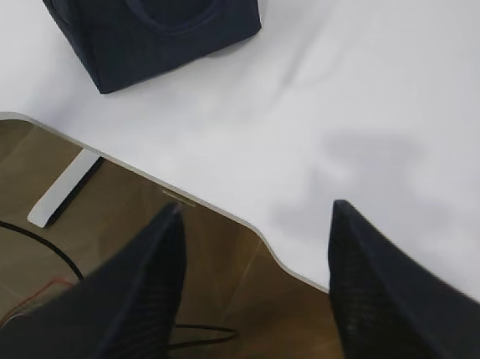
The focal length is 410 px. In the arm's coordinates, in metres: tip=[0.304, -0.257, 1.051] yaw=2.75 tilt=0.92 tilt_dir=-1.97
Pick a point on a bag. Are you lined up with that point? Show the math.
Bag: pixel (135, 18)
Spot straight below the gripper: (245, 322)
Gap right in the image ≈ -0.116 m
Gap up in the image ≈ 0.291 m
Image right, in the arm's axes = (cos(yaw), sin(yaw)) = (cos(2.75), sin(2.75)) = (-0.924, 0.382)
Image up, in the arm's axes = (-sin(yaw), cos(yaw)) = (-0.382, -0.924)
Move = gap right * image right + gap up * image up = -0.116 * (-0.924, 0.382) + 0.291 * (-0.382, -0.924) = (-0.004, -0.313) m
New position = tip + move = (0.304, -0.257) + (-0.004, -0.313) = (0.300, -0.570) m
Distance to move = sqrt((-0.004)^2 + (-0.313)^2) = 0.313 m
Lined up (within 0.02 m)? 0.313 >= 0.02, so no
